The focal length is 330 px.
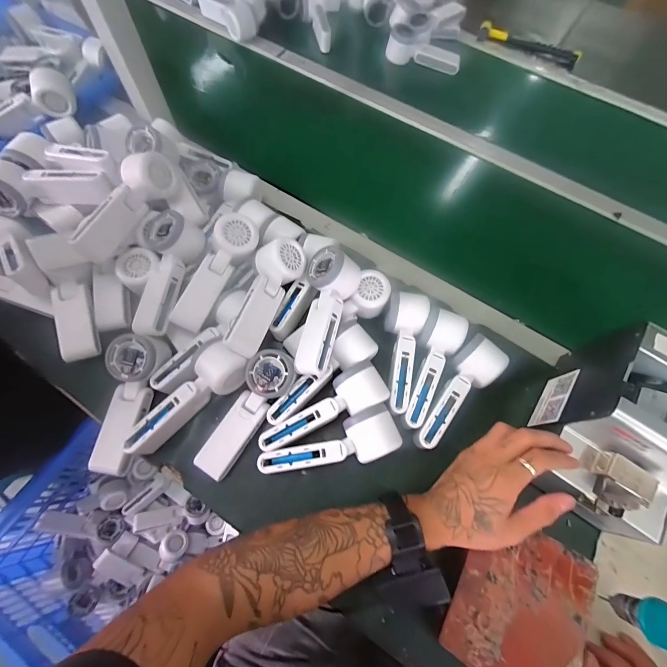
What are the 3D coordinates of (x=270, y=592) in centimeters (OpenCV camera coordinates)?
(-5.8, 23.8, 30.4)

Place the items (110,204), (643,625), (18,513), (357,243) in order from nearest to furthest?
(643,625)
(110,204)
(357,243)
(18,513)

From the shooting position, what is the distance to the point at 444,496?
349 mm

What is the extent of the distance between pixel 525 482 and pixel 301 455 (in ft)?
0.758

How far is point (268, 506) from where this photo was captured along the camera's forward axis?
0.395 metres

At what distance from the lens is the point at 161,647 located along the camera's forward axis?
0.822 ft

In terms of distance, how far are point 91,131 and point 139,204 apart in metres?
0.175

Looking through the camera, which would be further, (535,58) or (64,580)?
(535,58)

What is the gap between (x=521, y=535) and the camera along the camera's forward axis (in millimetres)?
315

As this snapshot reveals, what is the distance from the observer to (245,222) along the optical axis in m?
0.439

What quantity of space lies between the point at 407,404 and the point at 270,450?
17.2 centimetres

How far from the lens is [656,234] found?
1.936ft

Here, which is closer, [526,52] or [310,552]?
[310,552]

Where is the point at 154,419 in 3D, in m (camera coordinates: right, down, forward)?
(-0.206, 0.099, 0.382)

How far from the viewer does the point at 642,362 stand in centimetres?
33.4

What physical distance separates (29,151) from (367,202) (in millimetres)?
670

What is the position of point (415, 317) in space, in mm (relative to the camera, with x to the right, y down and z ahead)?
(111, -22, 449)

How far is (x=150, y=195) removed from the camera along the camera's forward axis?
0.440m

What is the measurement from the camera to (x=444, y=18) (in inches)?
29.07

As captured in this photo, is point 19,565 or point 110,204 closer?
point 110,204

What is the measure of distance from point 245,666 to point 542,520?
446 mm

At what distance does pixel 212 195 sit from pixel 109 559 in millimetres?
804

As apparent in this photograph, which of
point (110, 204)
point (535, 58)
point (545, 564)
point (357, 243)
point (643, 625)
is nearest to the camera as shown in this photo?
point (643, 625)
